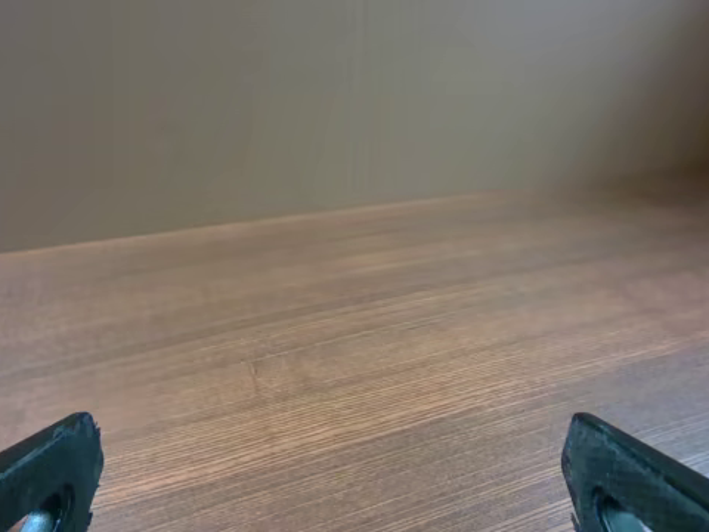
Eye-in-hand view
The estimated depth of the point at <3, 108> from the camera is 46.4 cm.
The camera's distance to the point at <166, 151> comes out to 54.4 cm.
The depth of the point at <566, 246> is 58.6 cm.
